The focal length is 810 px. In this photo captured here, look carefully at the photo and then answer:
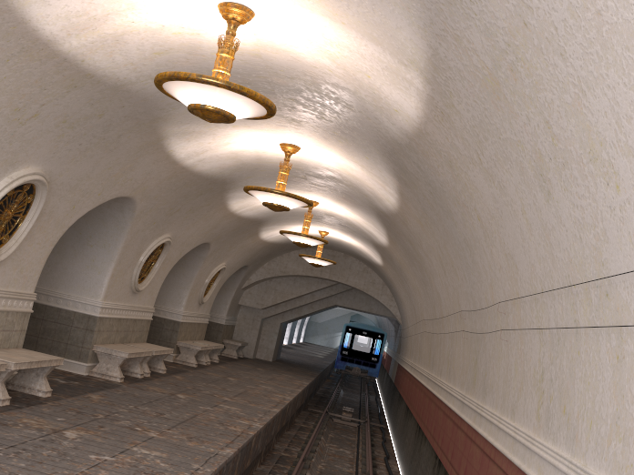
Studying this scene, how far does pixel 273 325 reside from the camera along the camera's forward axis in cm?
2800

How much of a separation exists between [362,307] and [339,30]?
72.3 feet

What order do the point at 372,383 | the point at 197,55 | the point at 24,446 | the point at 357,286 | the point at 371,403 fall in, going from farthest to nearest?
the point at 372,383 > the point at 371,403 > the point at 357,286 > the point at 197,55 > the point at 24,446

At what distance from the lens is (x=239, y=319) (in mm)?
27262

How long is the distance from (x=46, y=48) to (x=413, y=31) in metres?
3.43

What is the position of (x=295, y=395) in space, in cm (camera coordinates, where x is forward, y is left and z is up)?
(1764, 47, -347)

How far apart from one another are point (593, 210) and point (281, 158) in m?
8.76

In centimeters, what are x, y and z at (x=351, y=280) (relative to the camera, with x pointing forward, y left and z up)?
(2557, -108, -137)

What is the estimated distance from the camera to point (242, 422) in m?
11.7

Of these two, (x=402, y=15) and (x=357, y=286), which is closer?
(x=402, y=15)

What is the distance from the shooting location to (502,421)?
6599 mm

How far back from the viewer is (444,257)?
398 inches

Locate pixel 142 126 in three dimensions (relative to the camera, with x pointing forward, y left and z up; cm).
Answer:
(976, 210, 133)

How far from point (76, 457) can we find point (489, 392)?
3850mm

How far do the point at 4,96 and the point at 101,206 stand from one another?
5396 mm

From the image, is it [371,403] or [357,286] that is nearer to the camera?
[357,286]

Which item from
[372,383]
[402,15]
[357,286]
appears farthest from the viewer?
[372,383]

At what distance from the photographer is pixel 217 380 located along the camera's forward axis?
1699 cm

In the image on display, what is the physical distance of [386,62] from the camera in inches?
246

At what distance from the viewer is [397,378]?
2439cm

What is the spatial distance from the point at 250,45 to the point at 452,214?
259cm

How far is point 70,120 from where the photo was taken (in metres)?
8.58

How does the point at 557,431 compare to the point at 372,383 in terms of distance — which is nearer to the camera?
the point at 557,431
